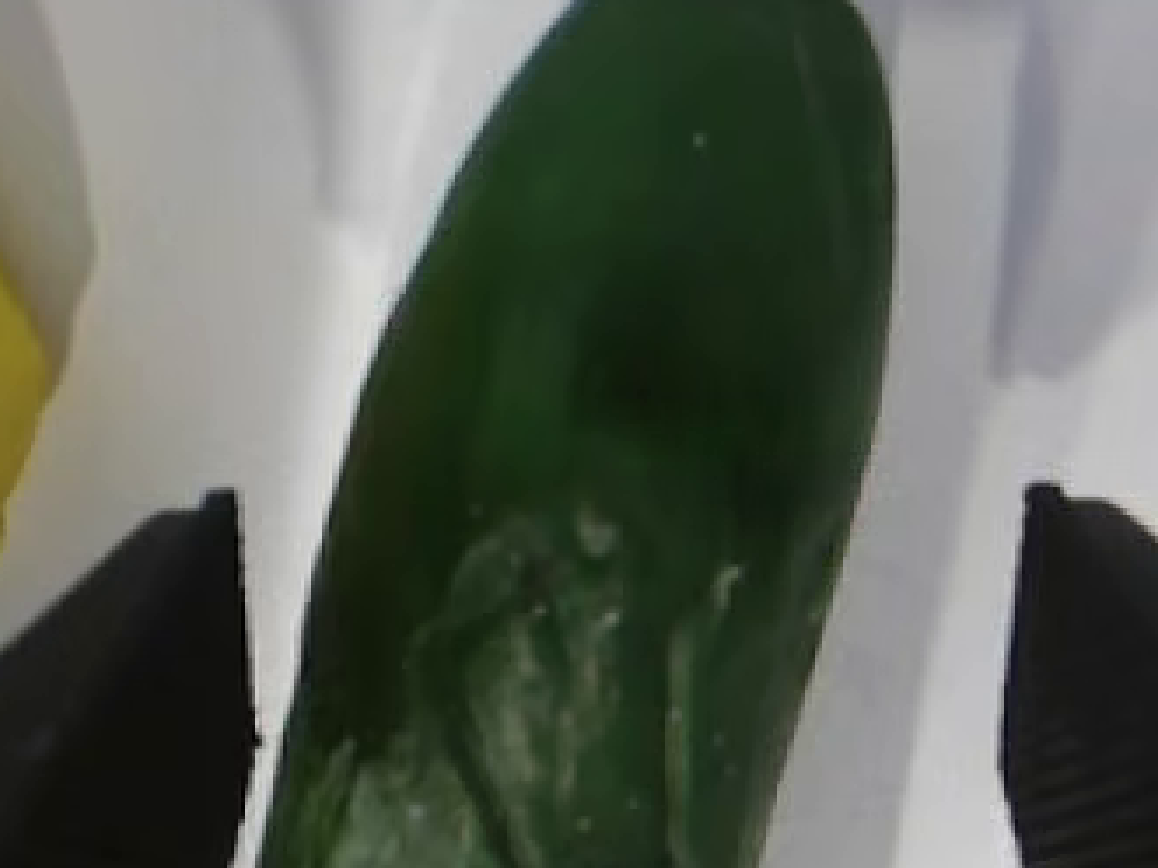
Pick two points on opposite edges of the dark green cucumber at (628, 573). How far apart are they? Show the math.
Real size ≈ 4.1 cm
Opposite edges: (334, 507), (822, 618)
Size in pixels = sqrt((822 - 334)^2 + (618 - 507)^2) = 500 px
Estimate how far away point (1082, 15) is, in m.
0.147
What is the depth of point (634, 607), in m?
0.129
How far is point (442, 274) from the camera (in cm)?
13.3
